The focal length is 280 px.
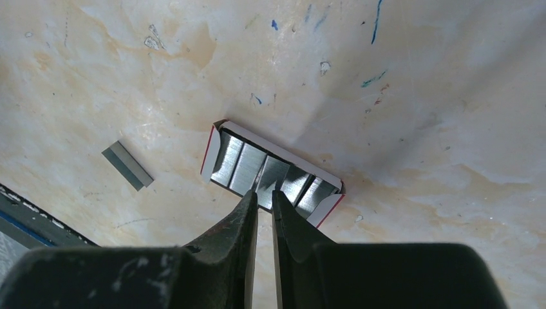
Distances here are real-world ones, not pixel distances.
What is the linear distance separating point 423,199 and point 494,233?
3.6 cm

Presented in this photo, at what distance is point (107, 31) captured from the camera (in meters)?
0.138

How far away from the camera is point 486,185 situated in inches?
4.63

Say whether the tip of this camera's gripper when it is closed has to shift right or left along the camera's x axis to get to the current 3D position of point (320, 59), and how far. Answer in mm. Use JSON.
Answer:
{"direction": "right", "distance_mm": 23}

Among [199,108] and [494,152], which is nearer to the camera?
[494,152]

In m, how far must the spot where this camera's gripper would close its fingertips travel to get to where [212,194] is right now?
0.050

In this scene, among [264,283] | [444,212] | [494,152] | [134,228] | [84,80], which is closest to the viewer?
[494,152]

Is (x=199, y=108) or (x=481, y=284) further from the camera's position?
(x=199, y=108)

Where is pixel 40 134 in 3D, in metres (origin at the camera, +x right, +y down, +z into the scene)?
(-0.180, -0.017, 0.214)

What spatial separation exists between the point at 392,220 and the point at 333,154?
4.9 cm

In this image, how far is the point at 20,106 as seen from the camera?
0.201 meters

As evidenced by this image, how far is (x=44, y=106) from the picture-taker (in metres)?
0.191

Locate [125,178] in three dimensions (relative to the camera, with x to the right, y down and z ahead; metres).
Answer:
(-0.103, 0.015, 0.193)

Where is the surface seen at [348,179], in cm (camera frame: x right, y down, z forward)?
(3.8, 1.1, 14.0)

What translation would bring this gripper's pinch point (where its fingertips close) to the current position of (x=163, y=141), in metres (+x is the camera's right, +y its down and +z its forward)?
(-0.063, -0.030, 0.021)

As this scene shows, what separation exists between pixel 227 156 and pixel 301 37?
0.070 meters

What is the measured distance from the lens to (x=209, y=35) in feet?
0.397

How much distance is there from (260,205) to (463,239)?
0.106m

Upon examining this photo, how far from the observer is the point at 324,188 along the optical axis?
13.9cm

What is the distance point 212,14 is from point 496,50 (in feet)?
0.342

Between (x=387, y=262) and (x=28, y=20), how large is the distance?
0.209 m

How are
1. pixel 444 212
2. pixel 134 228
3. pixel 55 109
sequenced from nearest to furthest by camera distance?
pixel 444 212 < pixel 55 109 < pixel 134 228

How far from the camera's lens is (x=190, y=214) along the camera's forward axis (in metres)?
0.206

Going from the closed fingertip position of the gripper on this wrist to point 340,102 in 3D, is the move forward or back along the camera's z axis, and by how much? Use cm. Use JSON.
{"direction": "back", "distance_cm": 3.1}

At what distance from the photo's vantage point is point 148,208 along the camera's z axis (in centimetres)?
22.1

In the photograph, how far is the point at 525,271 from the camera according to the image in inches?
5.34

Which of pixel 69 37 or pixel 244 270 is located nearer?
pixel 244 270
